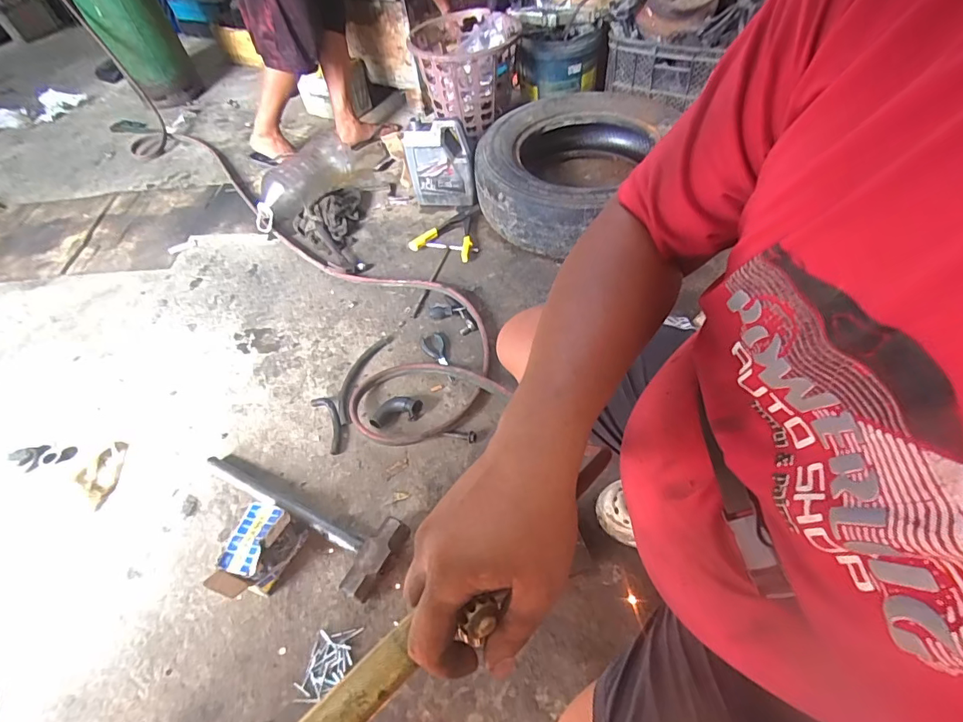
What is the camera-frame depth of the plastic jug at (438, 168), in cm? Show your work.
Edge pixels: (440, 119), (440, 207)
Real size across the line of sight ≈ 28.6 cm
Size in pixels = 207 − 119 = 88 px
Focal length ≈ 460 px
Depth = focal length × real size ÷ size in pixels = 460 × 28.6 ÷ 88 = 149.5 cm
